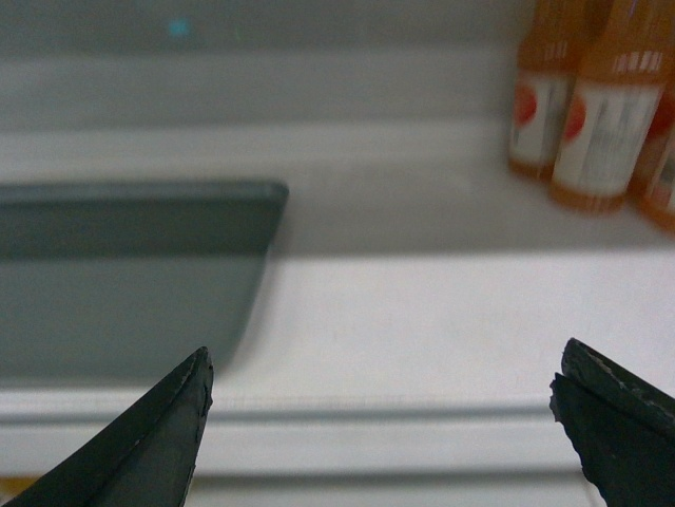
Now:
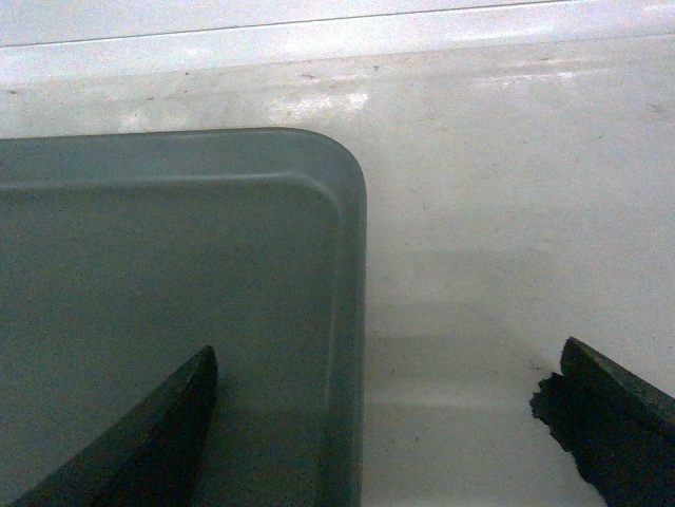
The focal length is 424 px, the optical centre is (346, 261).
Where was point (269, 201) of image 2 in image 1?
[259, 202]
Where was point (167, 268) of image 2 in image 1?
[222, 218]
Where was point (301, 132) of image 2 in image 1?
[272, 180]
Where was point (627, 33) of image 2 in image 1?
[412, 158]
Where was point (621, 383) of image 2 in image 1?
on the gripper
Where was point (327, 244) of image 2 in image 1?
[279, 212]
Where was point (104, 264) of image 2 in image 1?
[199, 218]
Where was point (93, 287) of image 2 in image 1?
[197, 222]
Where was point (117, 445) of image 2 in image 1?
on the gripper
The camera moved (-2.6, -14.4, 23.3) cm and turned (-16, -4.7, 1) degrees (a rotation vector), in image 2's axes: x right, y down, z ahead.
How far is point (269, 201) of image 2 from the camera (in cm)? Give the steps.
Same point in image 1: (259, 202)
Lens distortion: small
With the camera's turn undone = (259, 202) rotated by (16, 4.7, -1) degrees = (287, 76)
Disparity in y = 76 - 201 = -125 px
Pixels from centre = 76 - 261 = -185 px
Depth = (focal length * move down - pixels from centre * move ahead) / disparity = (424 * (-14.4) - (-185) * 23.3) / (-125) = (-6105.6 - (-4310.5)) / (-125) = -1795.1 / (-125) = 14.4 cm
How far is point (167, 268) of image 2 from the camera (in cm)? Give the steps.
Same point in image 1: (222, 218)
Lens distortion: small
With the camera's turn undone = (222, 218) rotated by (16, 4.7, -1) degrees = (250, 96)
Disparity in y = 96 - 268 = -172 px
Pixels from centre = 96 - 261 = -165 px
Depth = (focal length * move down - pixels from centre * move ahead) / disparity = (424 * (-14.4) - (-165) * 23.3) / (-172) = (-6105.6 - (-3844.5)) / (-172) = -2261.1 / (-172) = 13.1 cm
